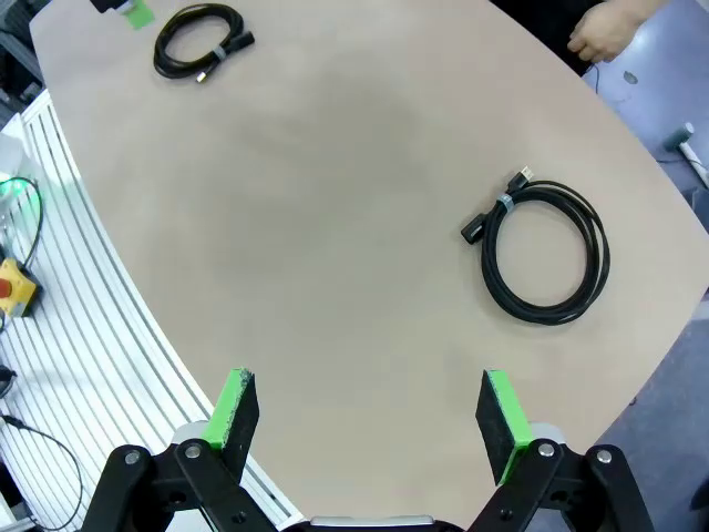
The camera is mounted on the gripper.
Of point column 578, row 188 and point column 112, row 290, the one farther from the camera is point column 112, row 290.
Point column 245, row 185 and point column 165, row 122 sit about 15 cm from each other.
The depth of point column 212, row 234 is 41 cm.
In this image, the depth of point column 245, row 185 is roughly 42 cm.
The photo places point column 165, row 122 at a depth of 44 cm.
